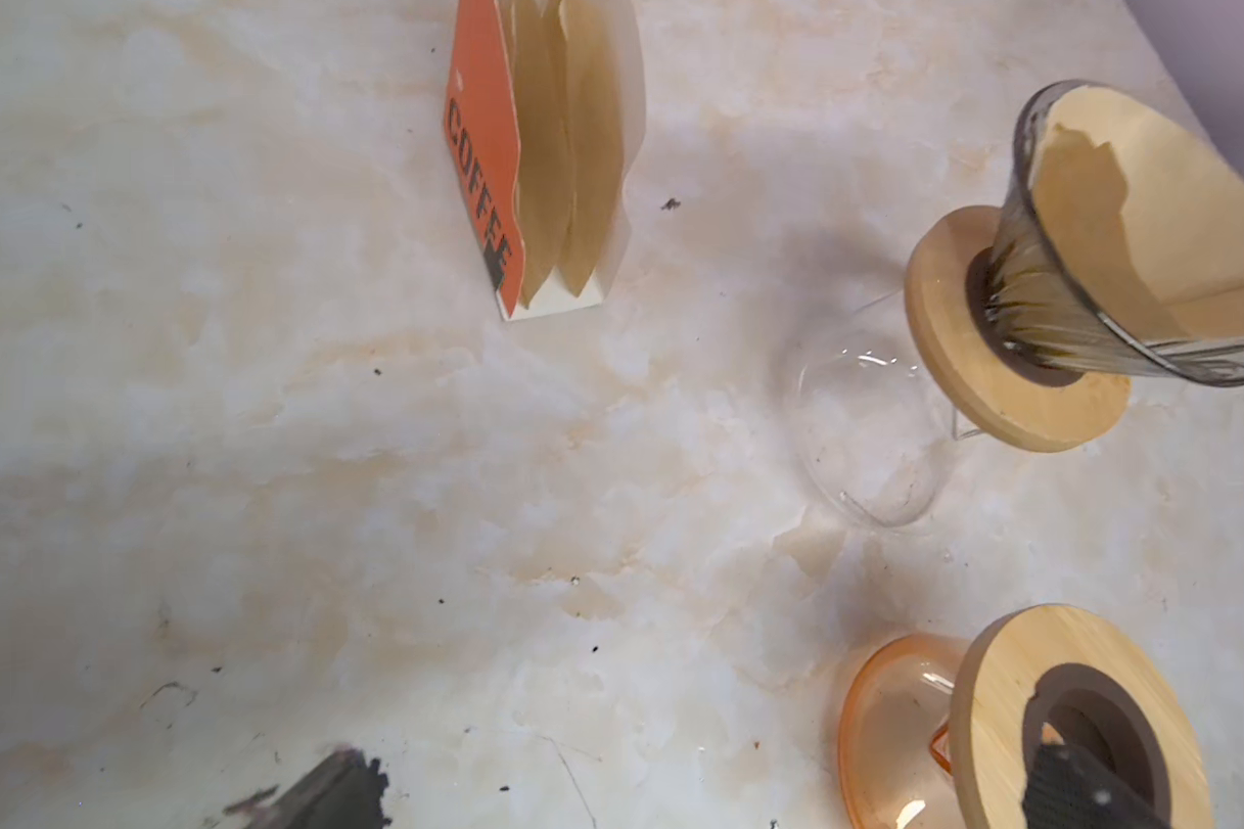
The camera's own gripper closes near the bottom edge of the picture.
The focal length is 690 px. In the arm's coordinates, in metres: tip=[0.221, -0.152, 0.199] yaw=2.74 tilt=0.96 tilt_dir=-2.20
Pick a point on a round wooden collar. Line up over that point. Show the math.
Round wooden collar: at (1045, 411)
Going straight down, the gripper lands at: (536, 787)
Offset right in the picture ≈ 0.160 m
Offset up in the picture ≈ 0.114 m
Picture right, in the arm's axes = (cos(yaw), sin(yaw)) = (cos(2.74), sin(2.74)) = (-0.920, 0.391)
Picture up, in the arm's axes = (-sin(yaw), cos(yaw)) = (-0.391, -0.920)
Move = offset right × picture right + offset up × picture up = 0.160 × (-0.920, 0.391) + 0.114 × (-0.391, -0.920) = (-0.192, -0.042) m
Goal = tip + move = (0.221, -0.152) + (-0.192, -0.042) = (0.029, -0.194) m
Length of the move = √((-0.192)² + (-0.042)²) = 0.197 m
Lined up before moving (within 0.02 m)? 0.197 ≥ 0.02, so no
